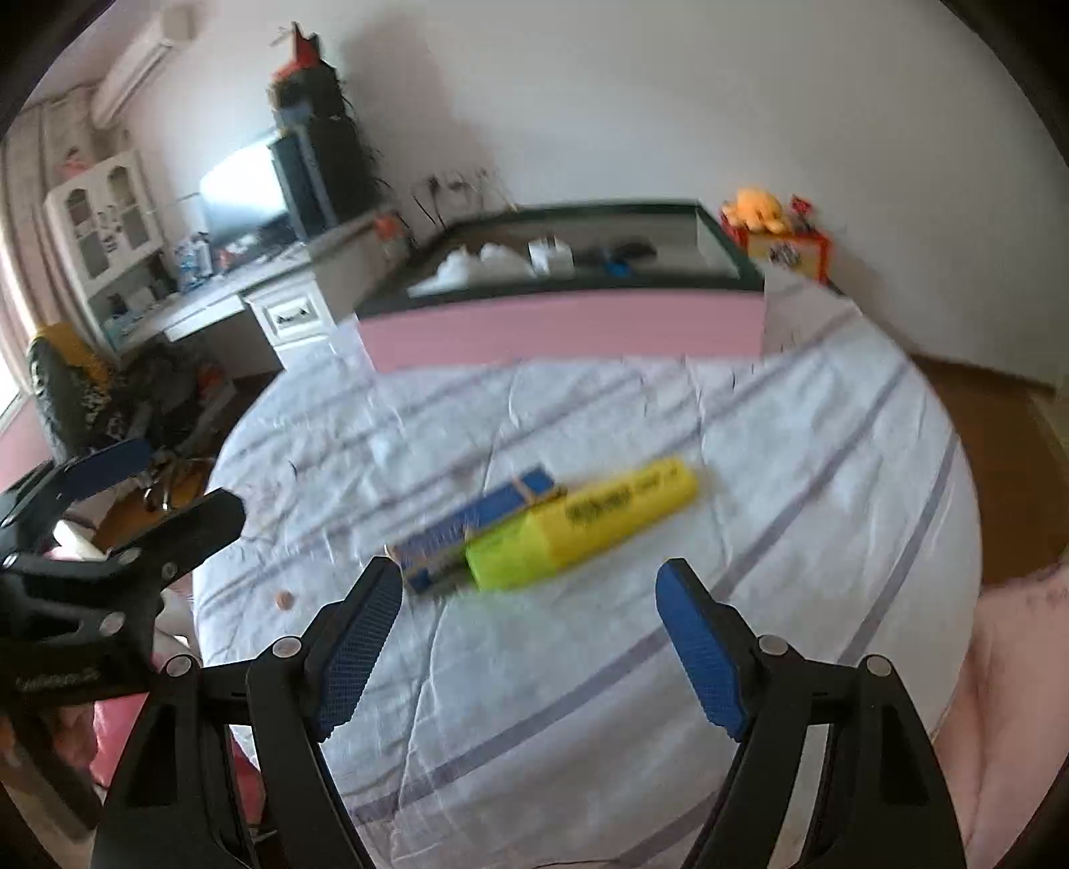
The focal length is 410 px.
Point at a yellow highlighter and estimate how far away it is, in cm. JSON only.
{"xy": [576, 526], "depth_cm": 15.5}
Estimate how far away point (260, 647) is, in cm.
14.4
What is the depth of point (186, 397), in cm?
126.3
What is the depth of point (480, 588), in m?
0.15
